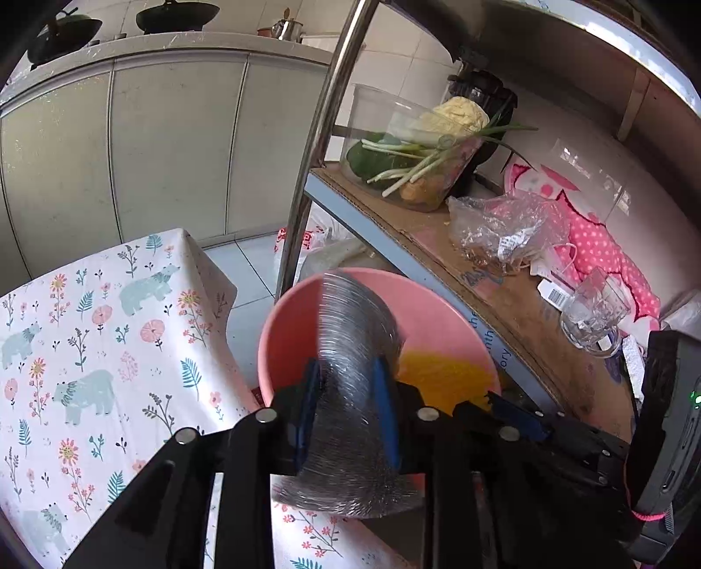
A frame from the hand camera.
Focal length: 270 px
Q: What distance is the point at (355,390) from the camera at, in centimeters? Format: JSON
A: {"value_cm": 12}
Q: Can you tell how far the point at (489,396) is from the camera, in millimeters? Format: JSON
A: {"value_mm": 170}
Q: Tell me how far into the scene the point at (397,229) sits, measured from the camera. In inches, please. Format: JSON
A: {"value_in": 13}
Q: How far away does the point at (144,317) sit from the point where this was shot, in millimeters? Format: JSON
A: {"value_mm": 177}
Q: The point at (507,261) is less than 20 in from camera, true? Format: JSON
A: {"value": true}
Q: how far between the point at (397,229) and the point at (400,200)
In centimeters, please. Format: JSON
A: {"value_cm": 7}
